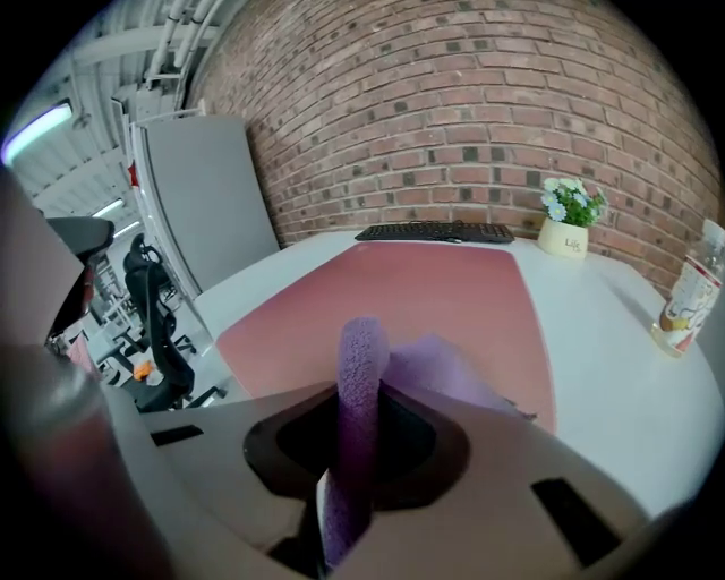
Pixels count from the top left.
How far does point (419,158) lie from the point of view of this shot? 16.8 in.
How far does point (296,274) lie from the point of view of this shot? 15.1 in.
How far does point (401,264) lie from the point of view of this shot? 12.8 in.
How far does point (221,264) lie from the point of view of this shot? 26.7 in.
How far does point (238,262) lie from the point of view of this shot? 29.5 in.
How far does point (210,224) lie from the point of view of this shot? 23.3 in.
